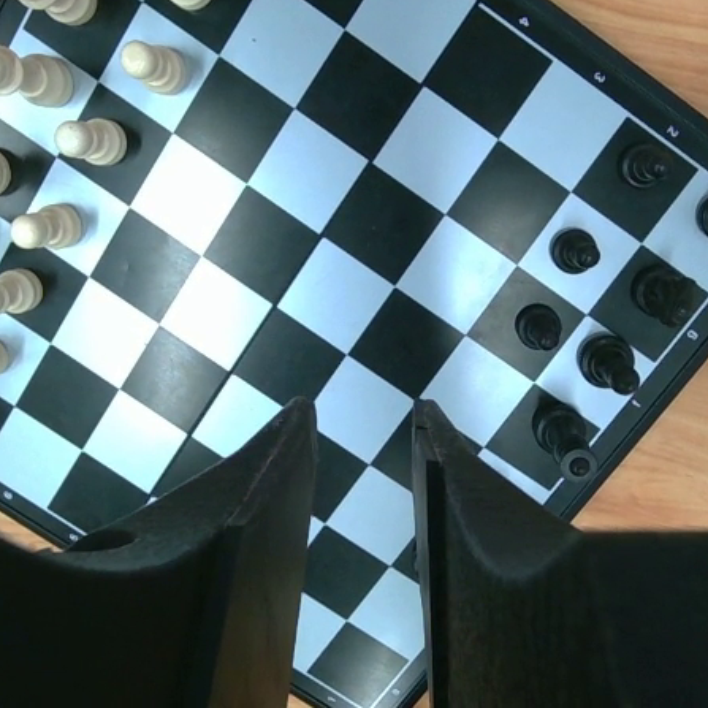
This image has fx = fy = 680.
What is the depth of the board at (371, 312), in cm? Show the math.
True size ≈ 24.9 cm
Edge pixels: (42, 107), (614, 465)
Apparent size = sqrt((614 - 42)^2 + (465 - 107)^2) = 675 px
Depth = focal length * true size / apparent size = 680 * 24.9 / 675 = 25.1 cm
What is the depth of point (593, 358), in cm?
24.2
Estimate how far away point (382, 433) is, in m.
0.26
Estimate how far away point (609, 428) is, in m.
0.26
